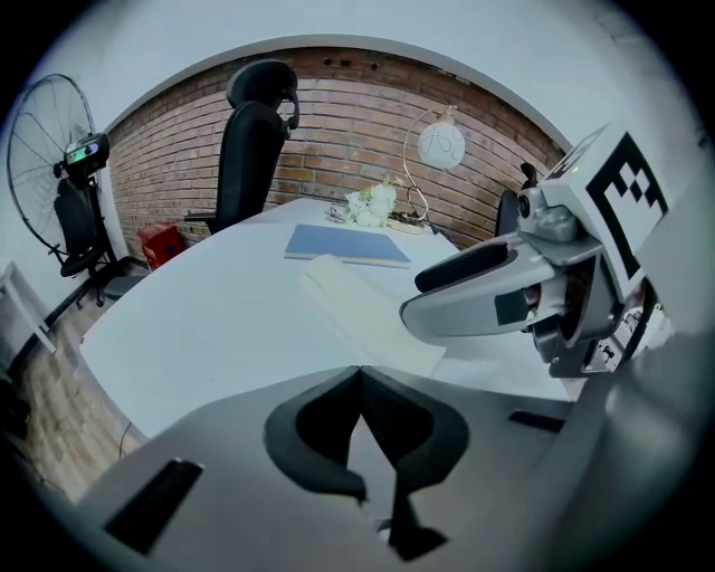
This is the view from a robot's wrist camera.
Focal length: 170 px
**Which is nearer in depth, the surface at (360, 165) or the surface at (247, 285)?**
the surface at (247, 285)

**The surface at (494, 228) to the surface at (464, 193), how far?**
10.4 inches

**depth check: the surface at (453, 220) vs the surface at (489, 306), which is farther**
the surface at (453, 220)

